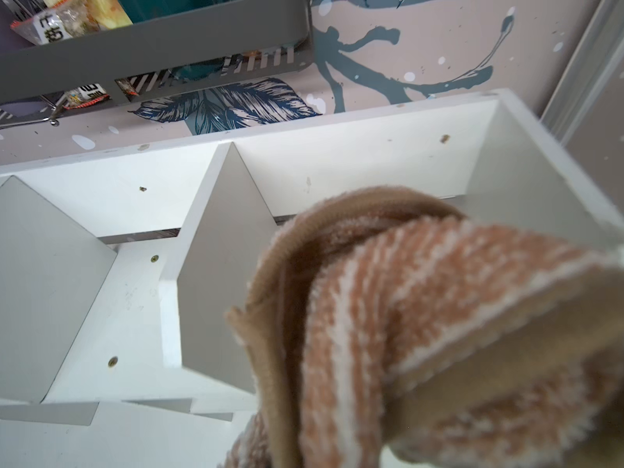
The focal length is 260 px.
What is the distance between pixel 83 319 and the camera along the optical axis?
0.842 ft

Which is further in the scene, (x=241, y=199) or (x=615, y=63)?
(x=615, y=63)

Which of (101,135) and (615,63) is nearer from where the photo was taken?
(615,63)

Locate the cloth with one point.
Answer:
(429, 324)

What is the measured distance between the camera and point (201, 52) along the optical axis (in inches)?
9.59

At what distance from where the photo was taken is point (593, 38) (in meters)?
0.37

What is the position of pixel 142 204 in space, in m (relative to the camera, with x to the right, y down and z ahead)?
(-0.149, -0.024, 0.235)

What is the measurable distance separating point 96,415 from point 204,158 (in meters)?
0.51

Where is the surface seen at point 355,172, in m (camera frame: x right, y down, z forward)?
(0.035, -0.046, 0.209)

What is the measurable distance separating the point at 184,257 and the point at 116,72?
23.4 centimetres

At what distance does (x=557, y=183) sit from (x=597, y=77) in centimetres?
44.4

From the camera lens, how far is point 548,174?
0.427 ft

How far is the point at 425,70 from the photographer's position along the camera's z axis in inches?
17.26

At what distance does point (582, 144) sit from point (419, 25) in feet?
1.08

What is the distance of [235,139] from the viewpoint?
191 mm

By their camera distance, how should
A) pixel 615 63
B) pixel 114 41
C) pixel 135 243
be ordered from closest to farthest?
1. pixel 114 41
2. pixel 135 243
3. pixel 615 63

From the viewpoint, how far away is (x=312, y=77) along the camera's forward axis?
440 mm

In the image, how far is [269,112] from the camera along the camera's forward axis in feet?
1.58
